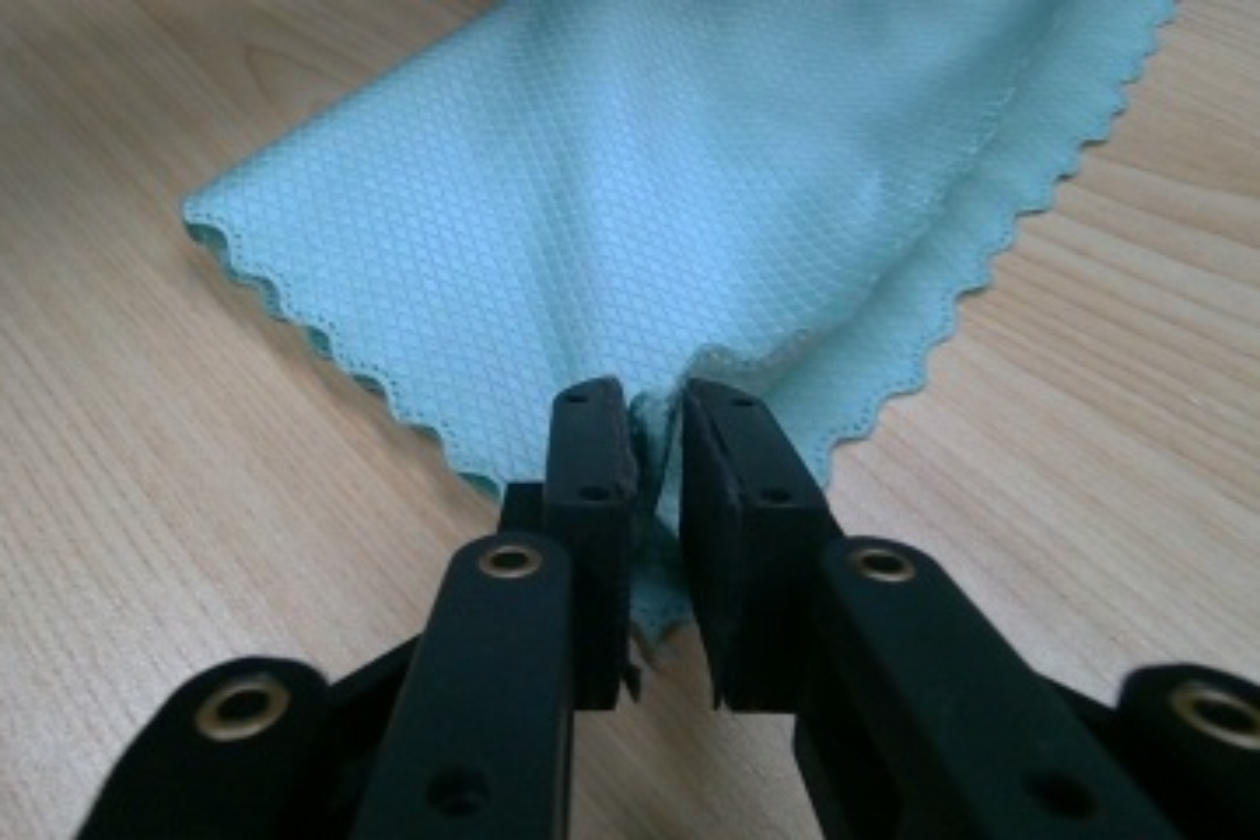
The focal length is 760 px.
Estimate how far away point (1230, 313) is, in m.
0.136
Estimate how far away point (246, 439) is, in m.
0.126
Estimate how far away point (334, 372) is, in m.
0.125
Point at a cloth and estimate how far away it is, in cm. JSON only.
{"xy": [656, 190], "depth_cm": 13.9}
